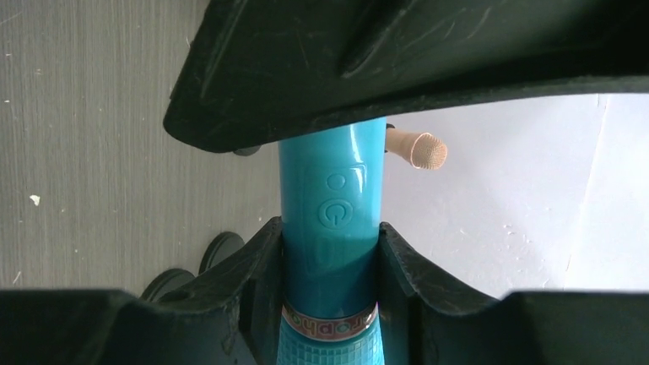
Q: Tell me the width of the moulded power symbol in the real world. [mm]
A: 11 mm
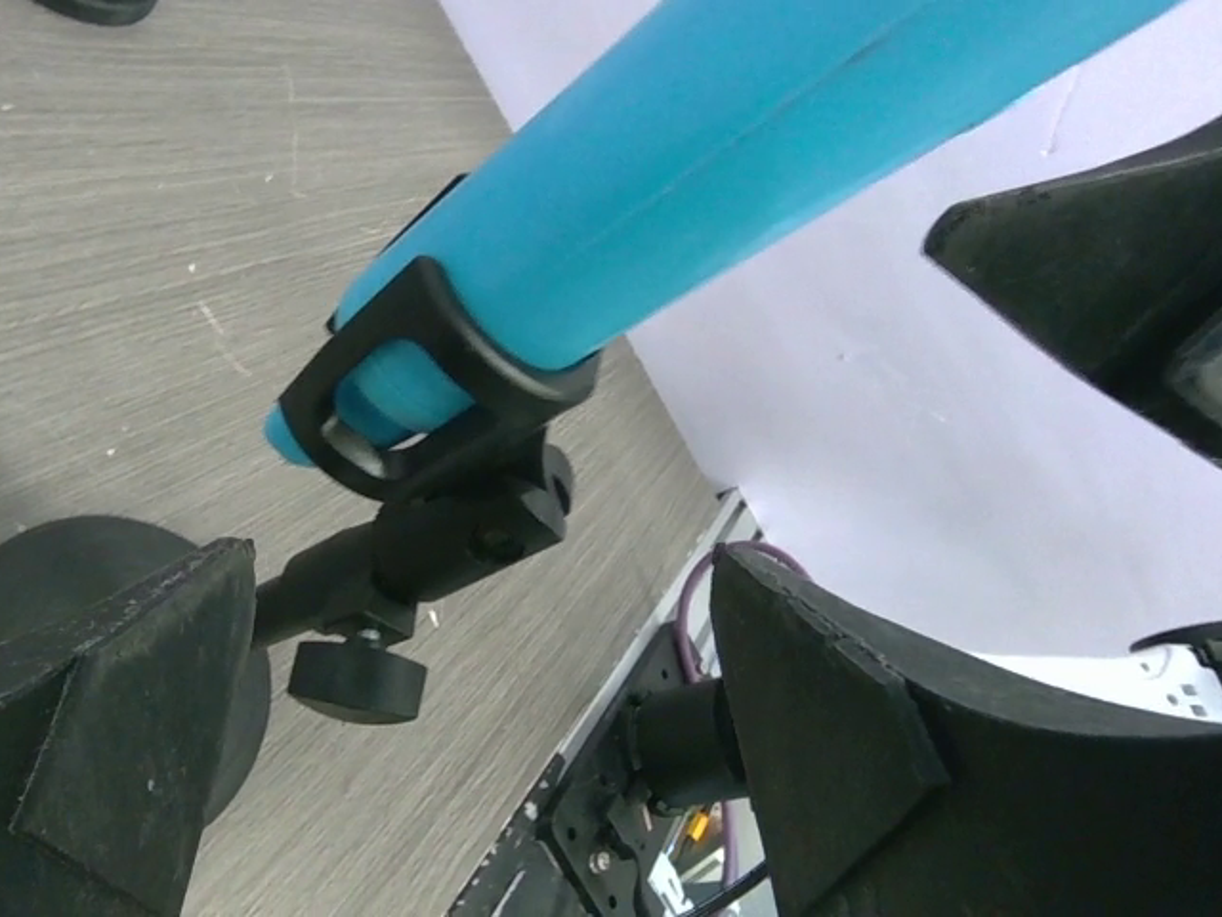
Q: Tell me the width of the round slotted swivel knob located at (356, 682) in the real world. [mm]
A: 16 mm
